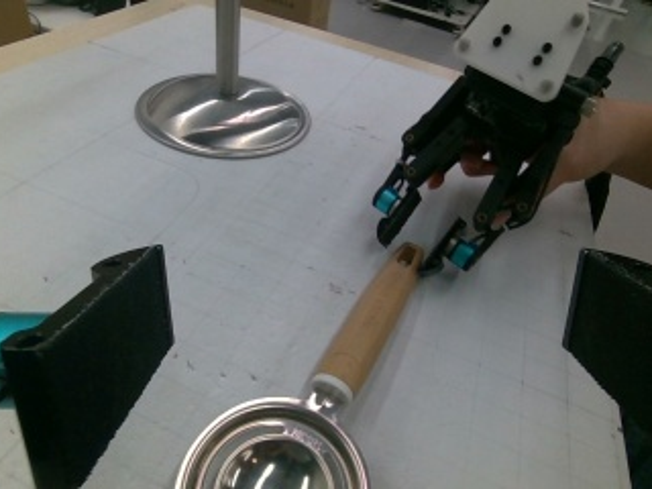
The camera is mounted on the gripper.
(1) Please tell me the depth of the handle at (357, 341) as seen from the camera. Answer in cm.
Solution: 21.5 cm
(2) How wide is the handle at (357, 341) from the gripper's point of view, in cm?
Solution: 2.1 cm
